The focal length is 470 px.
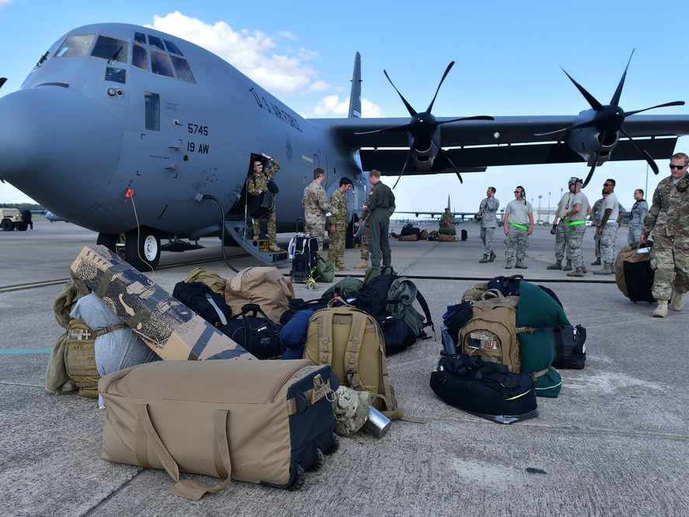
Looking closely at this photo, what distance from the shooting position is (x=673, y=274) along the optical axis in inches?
207

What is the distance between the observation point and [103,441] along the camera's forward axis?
2.21 meters

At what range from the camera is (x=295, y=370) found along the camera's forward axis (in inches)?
82.3

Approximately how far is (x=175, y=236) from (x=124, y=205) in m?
1.78

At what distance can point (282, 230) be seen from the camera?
498 inches

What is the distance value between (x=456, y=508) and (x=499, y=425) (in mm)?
888

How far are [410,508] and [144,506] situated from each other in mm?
1035

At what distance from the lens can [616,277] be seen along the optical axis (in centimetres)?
581

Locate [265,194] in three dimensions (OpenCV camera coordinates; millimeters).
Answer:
(-1543, -1243, 9311)

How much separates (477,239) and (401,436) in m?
22.3

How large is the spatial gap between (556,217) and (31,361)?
9375mm

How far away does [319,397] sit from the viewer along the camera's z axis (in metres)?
2.07

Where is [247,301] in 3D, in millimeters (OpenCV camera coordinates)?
(-888, 392, 4374)

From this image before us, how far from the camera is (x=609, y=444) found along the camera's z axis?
2345 millimetres

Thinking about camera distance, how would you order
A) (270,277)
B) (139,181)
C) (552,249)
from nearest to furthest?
(270,277) < (139,181) < (552,249)

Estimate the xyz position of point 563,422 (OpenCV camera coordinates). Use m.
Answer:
(1.22, 0.91, 2.61)

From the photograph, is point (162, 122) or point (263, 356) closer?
point (263, 356)

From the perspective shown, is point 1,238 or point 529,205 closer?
point 529,205

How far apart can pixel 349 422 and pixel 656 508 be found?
1332 mm

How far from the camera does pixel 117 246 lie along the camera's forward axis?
8.74 m

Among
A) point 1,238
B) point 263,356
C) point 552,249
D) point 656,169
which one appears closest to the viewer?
point 263,356

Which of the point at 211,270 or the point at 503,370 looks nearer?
the point at 503,370

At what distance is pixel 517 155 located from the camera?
16.6 m
